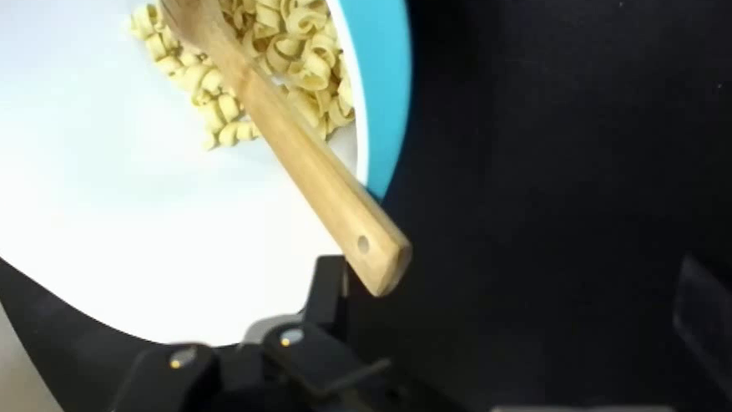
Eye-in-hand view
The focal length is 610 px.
Of the spot at pixel (355,358) and the spot at pixel (58,237), the one sitting further away is the spot at pixel (58,237).
The spot at pixel (244,293) sits 36 centimeters from the camera.
Out of the spot at pixel (353,376) and the spot at pixel (103,17), the one further from the camera is the spot at pixel (103,17).
Comparing how far the spot at pixel (378,326) and the spot at pixel (98,66) are from the camera, the farther is the spot at pixel (378,326).
